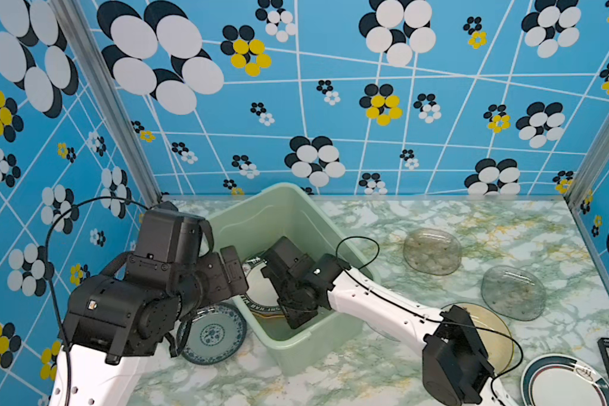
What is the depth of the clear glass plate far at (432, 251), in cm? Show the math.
True span ≈ 15.3 cm
Edges: (402, 251), (463, 251)
Span in the image = 463 − 402 = 61 px
Focal length ≈ 440 px
Depth = focal length × true span / span in the image = 440 × 15.3 / 61 = 110.4 cm
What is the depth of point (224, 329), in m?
0.968
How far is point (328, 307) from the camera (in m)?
0.715
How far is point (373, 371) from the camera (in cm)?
91.6
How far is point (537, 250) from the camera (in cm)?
111.1
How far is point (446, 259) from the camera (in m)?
1.098
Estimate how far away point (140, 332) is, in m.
0.403
